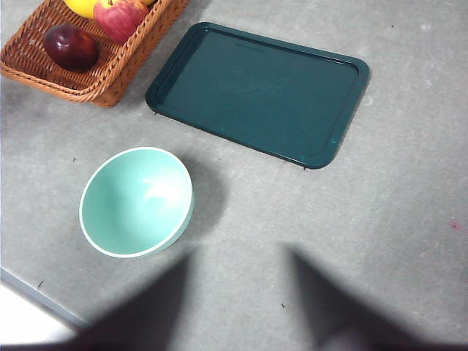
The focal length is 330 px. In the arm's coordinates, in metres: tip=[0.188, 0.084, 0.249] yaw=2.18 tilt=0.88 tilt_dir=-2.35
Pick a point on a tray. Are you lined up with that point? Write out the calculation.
Tray: at (257, 91)
Where the gripper would land if lowered vertically: (288, 313)
Error right in the picture: about -0.024 m
Error up in the picture: about 0.268 m
Picture right, in the arm's axes = (cos(yaw), sin(yaw)) = (cos(2.18), sin(2.18)) = (-0.572, 0.820)
Picture up, in the arm's axes = (-sin(yaw), cos(yaw)) = (-0.820, -0.572)
Move = error right * picture right + error up * picture up = -0.024 * (-0.572, 0.820) + 0.268 * (-0.820, -0.572) = (-0.206, -0.173) m
Goal = tip + move = (0.188, 0.084) + (-0.206, -0.173) = (-0.018, -0.089) m
Distance to move = sqrt((-0.206)^2 + (-0.173)^2) = 0.269 m
Lined up (within 0.02 m)? 0.269 >= 0.02, so no
